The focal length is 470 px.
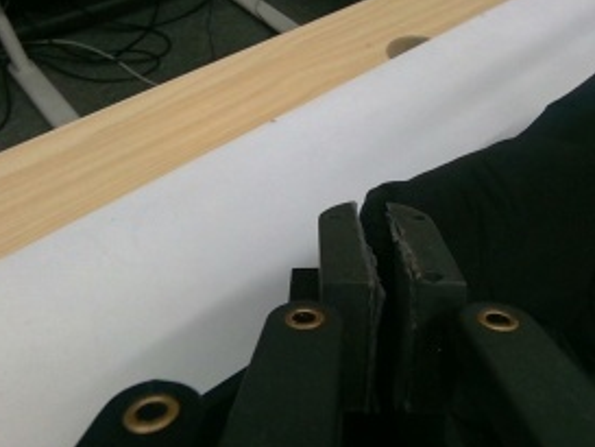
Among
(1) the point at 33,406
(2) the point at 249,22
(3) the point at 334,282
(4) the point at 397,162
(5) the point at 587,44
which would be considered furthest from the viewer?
(2) the point at 249,22

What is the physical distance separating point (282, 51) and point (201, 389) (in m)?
0.260

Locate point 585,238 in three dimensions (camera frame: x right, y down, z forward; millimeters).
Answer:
(116, 6, 183)

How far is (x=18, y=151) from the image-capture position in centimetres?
29.0

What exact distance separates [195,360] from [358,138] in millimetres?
147

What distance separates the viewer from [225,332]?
195 millimetres

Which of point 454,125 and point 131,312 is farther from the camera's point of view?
point 454,125

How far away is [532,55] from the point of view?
316 mm

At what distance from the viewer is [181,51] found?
1.473m

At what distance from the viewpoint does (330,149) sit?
10.22 inches

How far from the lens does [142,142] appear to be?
29.5 centimetres

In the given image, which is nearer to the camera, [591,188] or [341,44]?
[591,188]

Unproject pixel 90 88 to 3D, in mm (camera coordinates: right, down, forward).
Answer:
(-579, -381, 1361)

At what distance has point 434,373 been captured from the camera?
0.083 m

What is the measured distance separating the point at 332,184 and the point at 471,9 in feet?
0.854

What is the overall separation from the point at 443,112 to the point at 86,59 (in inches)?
56.07

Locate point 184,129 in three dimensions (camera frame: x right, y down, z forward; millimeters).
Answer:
(-70, -59, 301)

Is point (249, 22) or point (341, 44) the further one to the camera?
point (249, 22)

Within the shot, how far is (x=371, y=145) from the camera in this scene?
262 mm

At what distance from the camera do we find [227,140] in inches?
11.65

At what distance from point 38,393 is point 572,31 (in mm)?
394

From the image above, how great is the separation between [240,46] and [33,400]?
1.450m

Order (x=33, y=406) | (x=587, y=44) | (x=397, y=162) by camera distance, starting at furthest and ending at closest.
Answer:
(x=587, y=44) → (x=397, y=162) → (x=33, y=406)
